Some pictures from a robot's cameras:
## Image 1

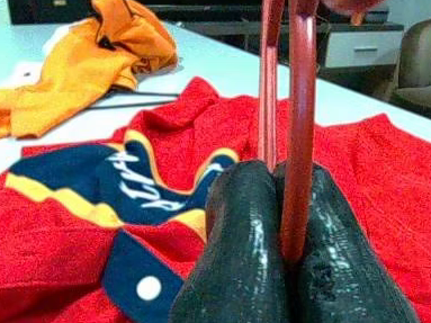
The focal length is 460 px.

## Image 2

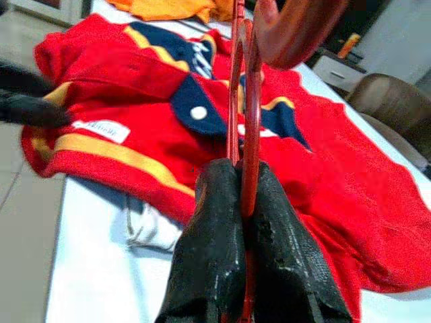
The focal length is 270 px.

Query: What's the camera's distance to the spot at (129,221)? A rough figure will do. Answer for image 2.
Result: approx. 208 millimetres
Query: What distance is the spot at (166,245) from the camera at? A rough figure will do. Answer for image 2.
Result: approx. 196 millimetres
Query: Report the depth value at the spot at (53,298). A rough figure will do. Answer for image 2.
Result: approx. 158 millimetres
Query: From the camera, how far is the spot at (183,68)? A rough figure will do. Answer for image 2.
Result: approx. 334 millimetres
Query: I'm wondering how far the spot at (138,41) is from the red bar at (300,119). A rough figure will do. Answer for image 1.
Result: approx. 876 millimetres
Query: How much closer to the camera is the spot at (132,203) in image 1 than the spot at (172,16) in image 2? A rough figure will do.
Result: 282 millimetres
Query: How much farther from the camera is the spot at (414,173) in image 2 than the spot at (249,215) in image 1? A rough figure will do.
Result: 517 millimetres
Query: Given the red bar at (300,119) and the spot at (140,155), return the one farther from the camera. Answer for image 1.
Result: the spot at (140,155)
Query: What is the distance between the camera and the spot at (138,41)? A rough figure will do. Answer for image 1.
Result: approx. 897 millimetres
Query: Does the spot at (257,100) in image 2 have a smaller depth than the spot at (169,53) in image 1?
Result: yes
